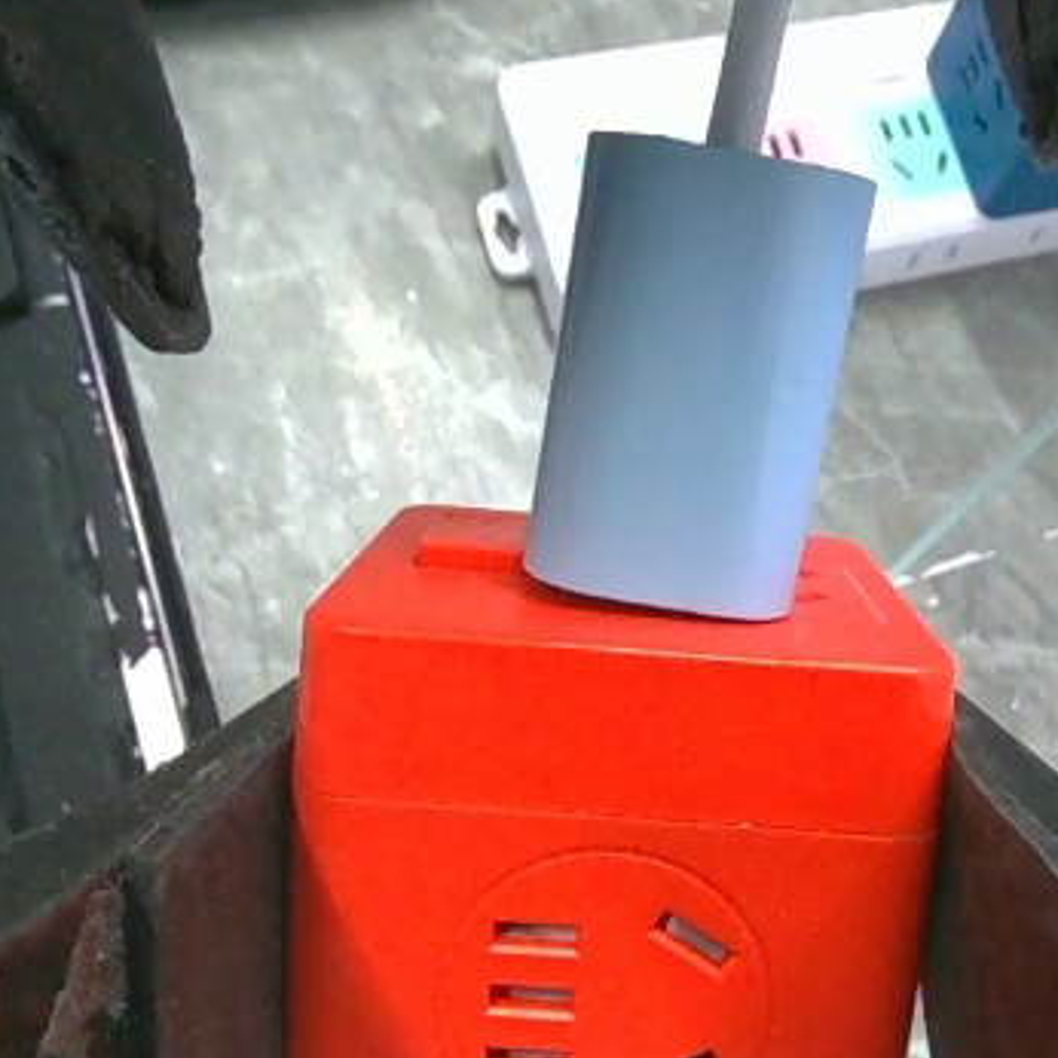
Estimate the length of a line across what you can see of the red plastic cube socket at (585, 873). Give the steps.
Actual size ≈ 5.7 cm
Edges: (295, 853), (923, 898)
Size in pixels = √((923 - 295)² + (898 - 853)²) = 630 px
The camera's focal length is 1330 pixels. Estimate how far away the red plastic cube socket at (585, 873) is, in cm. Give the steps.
Depth = focal length · actual size / size in pixels = 1330 · 5.7 / 630 = 12.0 cm
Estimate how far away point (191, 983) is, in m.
0.098
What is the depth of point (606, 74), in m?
0.381
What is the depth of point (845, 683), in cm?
11.6
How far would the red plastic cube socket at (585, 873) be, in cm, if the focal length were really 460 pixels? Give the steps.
Depth = focal length · actual size / size in pixels = 460 · 5.7 / 630 = 4.2 cm
